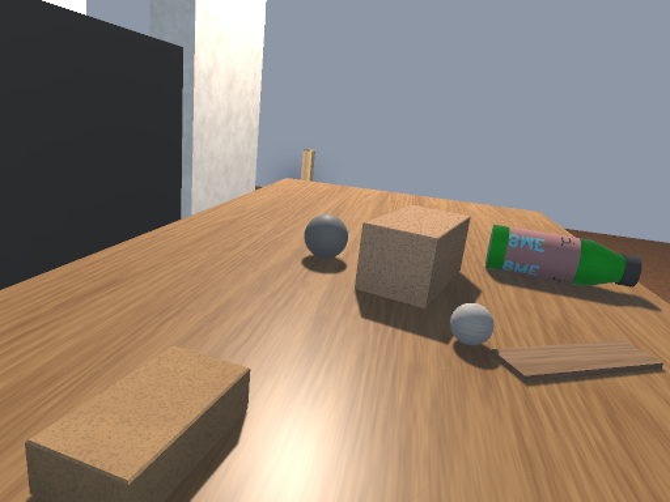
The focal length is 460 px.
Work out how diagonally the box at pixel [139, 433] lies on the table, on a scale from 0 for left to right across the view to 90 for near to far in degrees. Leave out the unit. 71
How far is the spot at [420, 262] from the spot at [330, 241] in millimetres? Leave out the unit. 107
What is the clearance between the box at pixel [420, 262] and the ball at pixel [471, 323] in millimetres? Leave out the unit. 39
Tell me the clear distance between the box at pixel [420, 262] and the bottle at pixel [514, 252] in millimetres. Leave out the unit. 26
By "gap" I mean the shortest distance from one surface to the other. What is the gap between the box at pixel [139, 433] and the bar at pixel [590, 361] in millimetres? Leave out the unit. 156
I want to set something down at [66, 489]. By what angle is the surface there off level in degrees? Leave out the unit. 90
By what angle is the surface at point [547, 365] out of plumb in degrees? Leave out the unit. 90
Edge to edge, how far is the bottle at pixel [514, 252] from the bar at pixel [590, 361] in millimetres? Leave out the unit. 117
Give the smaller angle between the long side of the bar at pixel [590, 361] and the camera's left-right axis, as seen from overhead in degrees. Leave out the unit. 18
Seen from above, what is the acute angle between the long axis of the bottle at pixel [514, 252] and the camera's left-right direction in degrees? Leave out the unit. 18
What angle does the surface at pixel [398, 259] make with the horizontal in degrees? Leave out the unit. 90
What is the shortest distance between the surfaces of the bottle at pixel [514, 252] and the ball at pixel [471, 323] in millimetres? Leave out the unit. 157
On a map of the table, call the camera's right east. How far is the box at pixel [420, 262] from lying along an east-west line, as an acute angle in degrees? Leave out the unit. 63
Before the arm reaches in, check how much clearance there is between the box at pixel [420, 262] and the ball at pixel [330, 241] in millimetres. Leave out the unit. 39
